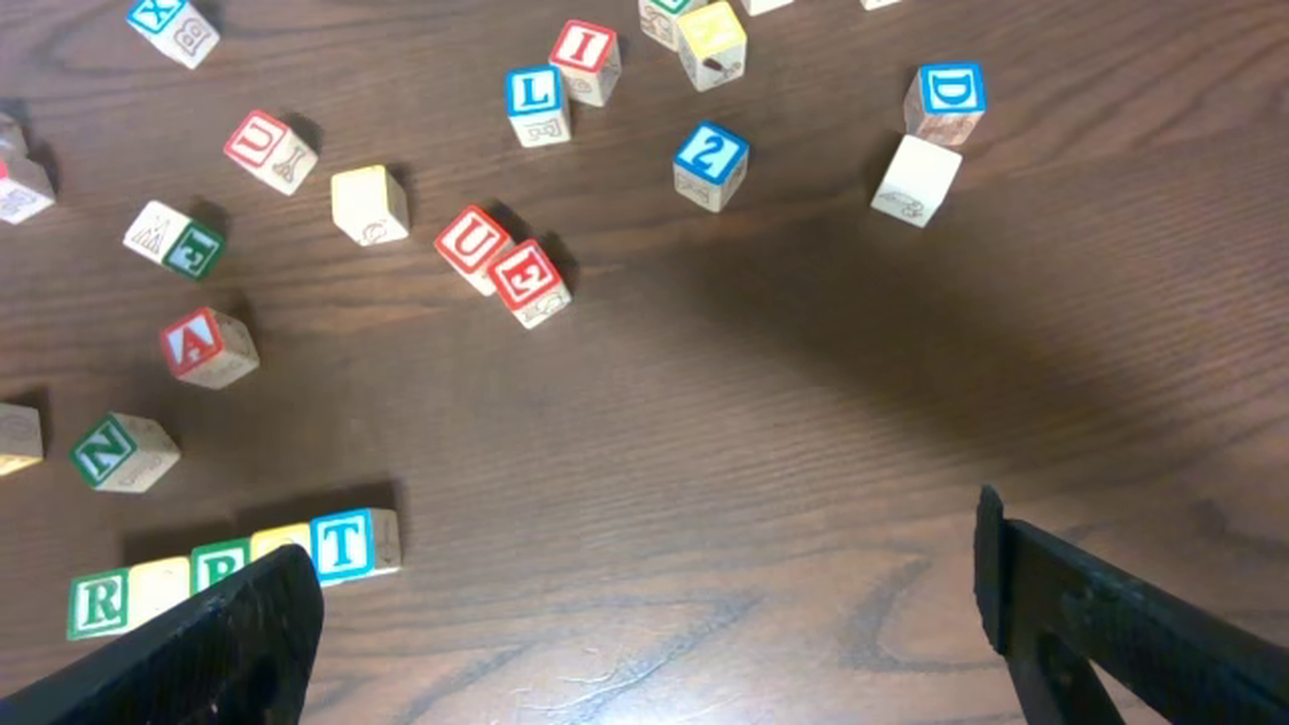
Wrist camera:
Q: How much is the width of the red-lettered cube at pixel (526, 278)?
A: 0.030m
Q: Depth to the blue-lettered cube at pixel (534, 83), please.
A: 0.360m
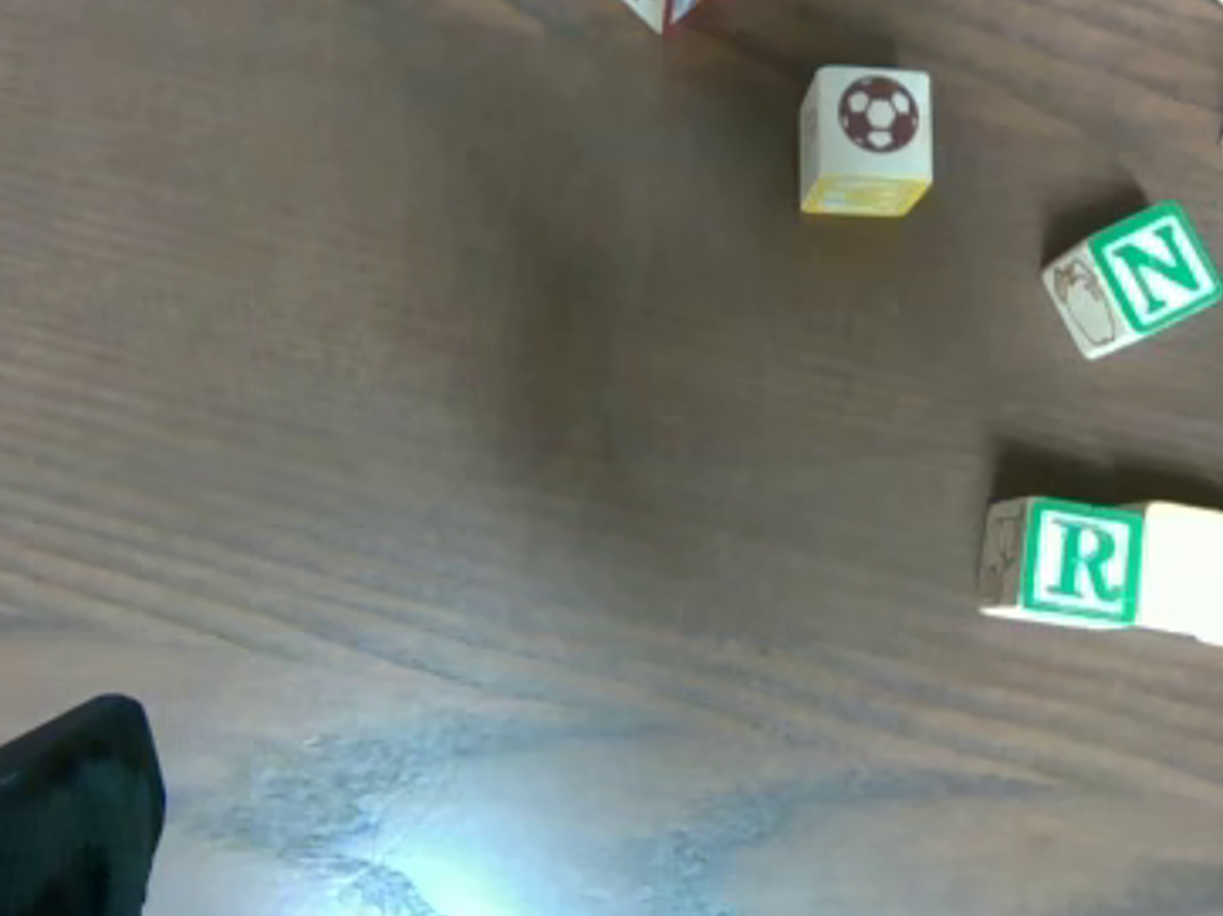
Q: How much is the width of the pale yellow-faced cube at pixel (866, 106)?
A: 0.033m
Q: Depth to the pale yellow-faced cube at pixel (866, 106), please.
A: 0.283m
